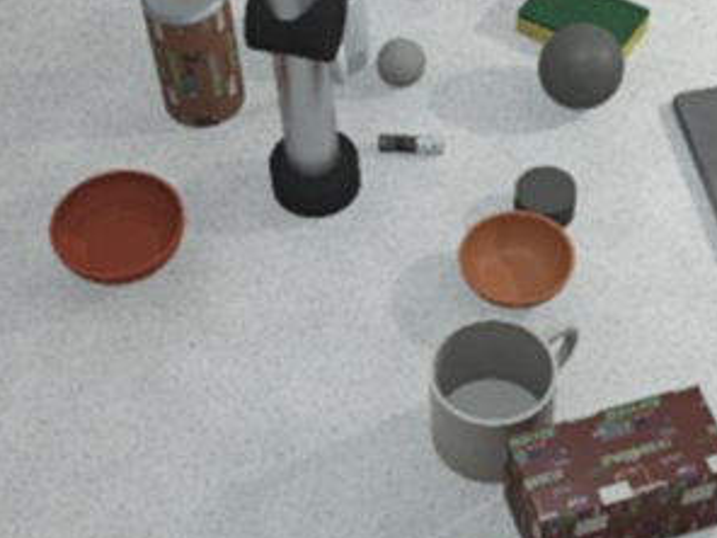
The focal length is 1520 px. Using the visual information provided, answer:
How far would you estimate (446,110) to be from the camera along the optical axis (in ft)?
3.983

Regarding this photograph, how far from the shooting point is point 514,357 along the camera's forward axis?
3.371 feet

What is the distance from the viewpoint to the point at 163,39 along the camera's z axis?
1.140 meters

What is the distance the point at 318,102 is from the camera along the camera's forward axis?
107.4 cm

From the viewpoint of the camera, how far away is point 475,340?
1.016m

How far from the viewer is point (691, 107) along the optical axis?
1184 mm
